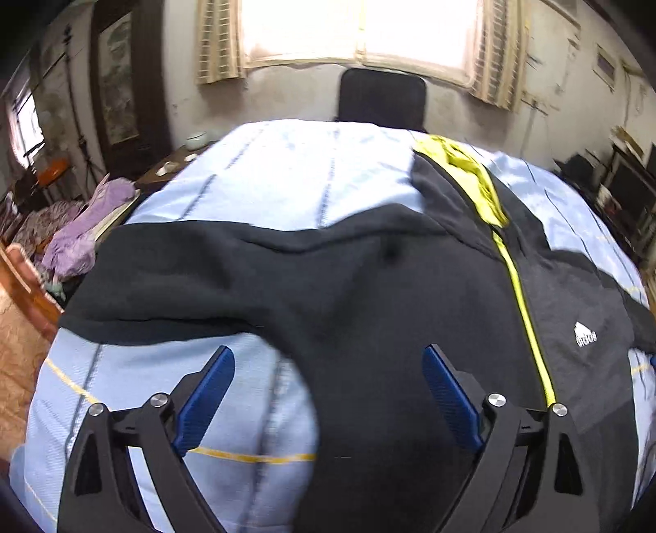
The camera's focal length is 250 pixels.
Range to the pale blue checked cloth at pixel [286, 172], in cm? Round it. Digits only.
33
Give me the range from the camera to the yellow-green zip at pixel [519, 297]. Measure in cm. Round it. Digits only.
19
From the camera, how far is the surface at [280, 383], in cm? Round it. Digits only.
15
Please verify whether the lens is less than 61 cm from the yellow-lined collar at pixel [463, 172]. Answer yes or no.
Yes
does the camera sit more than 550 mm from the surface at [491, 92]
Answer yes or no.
Yes
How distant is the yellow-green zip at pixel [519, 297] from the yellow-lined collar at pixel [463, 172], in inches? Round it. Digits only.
8
